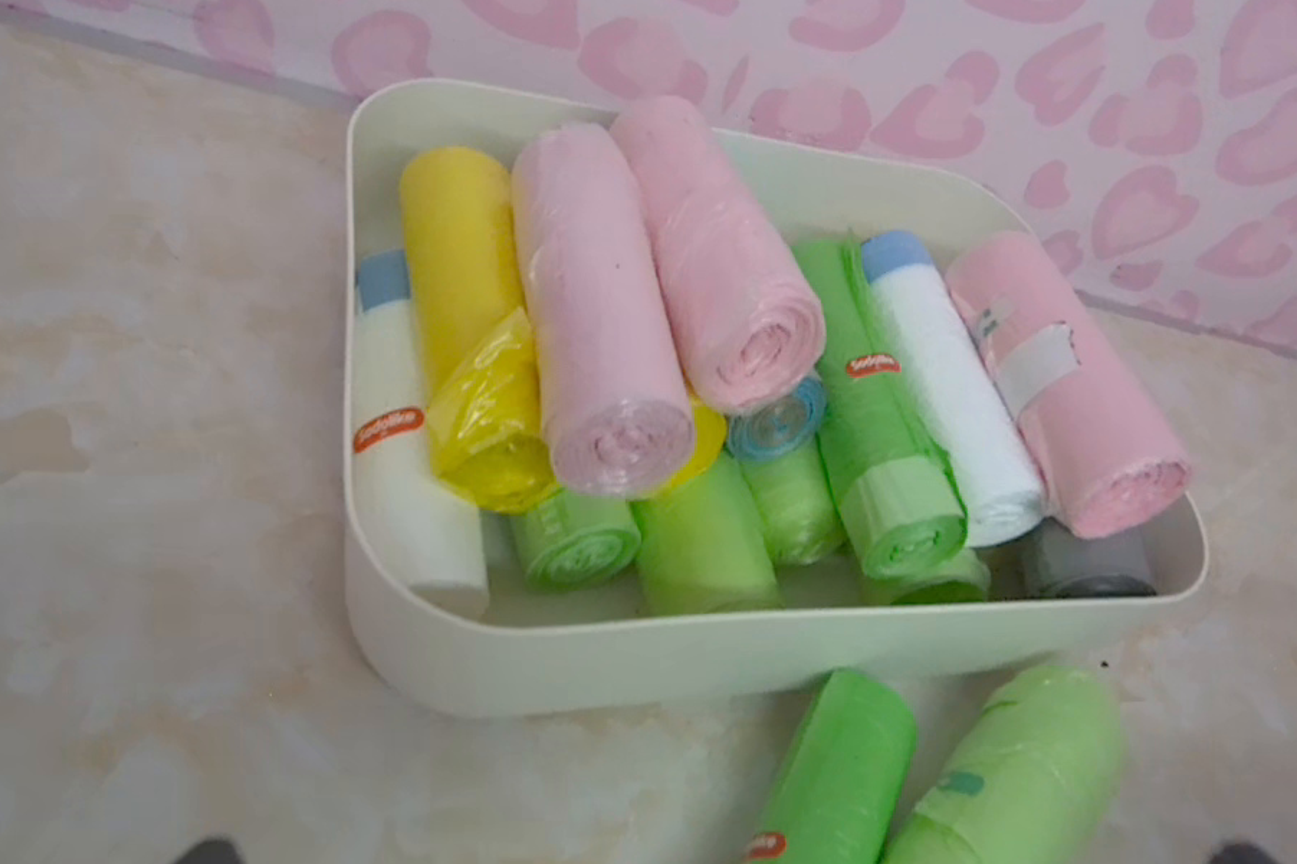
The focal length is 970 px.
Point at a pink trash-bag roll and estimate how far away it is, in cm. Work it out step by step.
Pixel: (1102, 442)
Edges: (998, 234), (1141, 522)
Apparent size = √((1141 - 998)² + (522 - 234)²) = 322 px
Real size ≈ 13.5 cm
Distance from the camera = focal length · real size / apparent size = 970 · 13.5 / 322 = 40.7 cm
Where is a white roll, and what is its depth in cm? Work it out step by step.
Pixel: (997, 478)
Edges: (888, 233), (1016, 539)
Apparent size = √((1016 - 888)² + (539 - 233)²) = 332 px
Real size ≈ 14.6 cm
Distance from the camera = focal length · real size / apparent size = 970 · 14.6 / 332 = 42.7 cm
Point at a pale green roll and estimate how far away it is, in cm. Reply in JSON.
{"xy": [997, 831], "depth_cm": 32.6}
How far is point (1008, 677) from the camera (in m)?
0.431
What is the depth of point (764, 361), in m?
0.352
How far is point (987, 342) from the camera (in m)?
0.430
